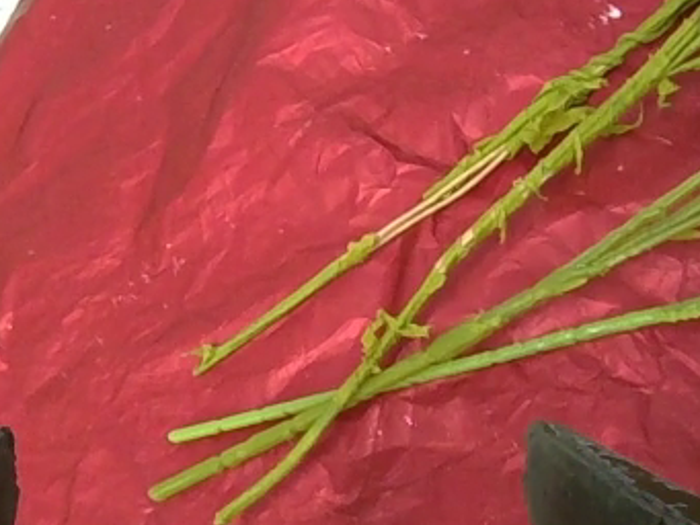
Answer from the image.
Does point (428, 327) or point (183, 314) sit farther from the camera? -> point (183, 314)
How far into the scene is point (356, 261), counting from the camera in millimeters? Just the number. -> 321
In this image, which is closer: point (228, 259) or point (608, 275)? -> point (608, 275)
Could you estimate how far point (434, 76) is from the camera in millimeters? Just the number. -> 342
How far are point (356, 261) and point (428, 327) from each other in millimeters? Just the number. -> 50
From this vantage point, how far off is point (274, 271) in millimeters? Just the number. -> 338
